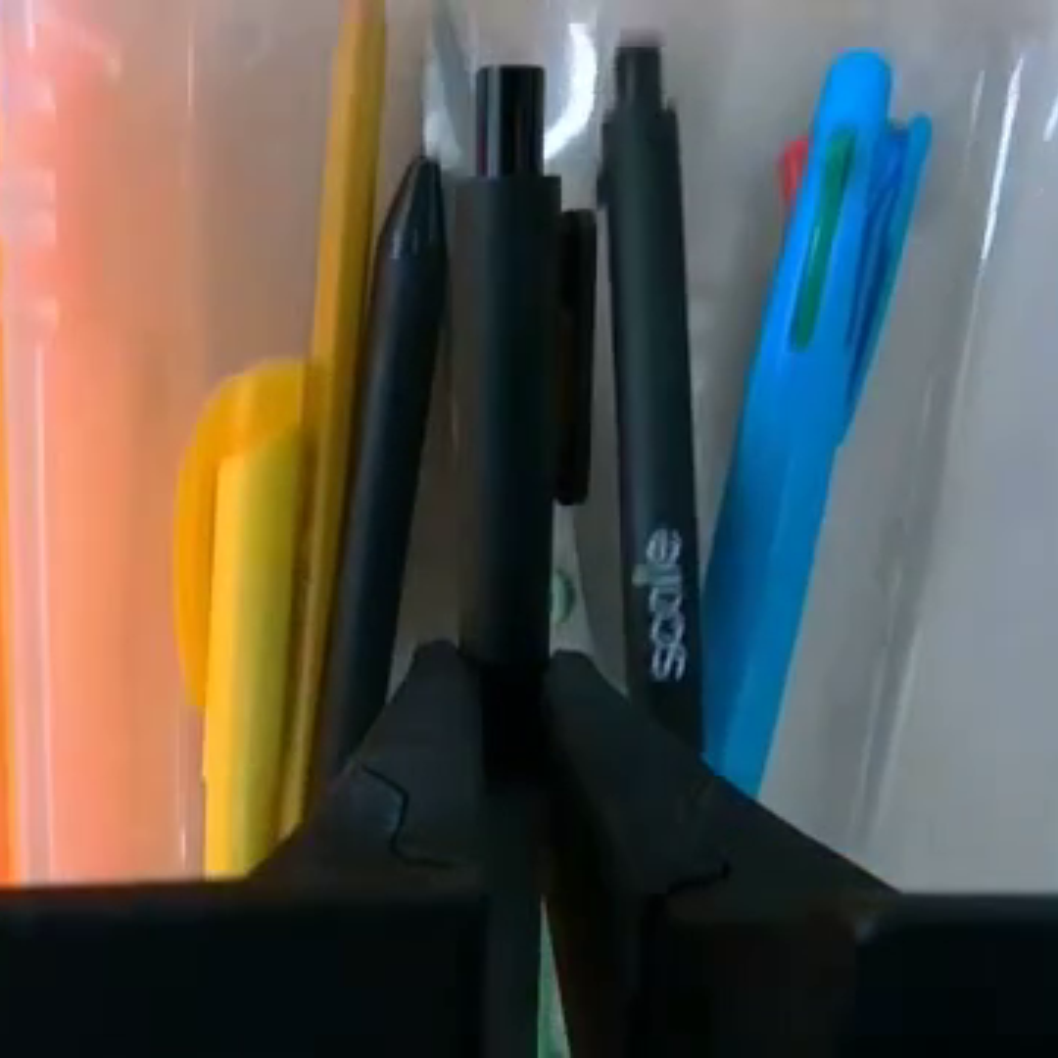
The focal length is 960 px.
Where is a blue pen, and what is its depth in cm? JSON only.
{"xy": [800, 415], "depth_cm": 12.3}
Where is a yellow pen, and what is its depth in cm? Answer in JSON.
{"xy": [263, 559], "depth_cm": 13.1}
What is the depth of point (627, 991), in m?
0.068
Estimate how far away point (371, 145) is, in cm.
12.8
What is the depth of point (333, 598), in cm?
13.4
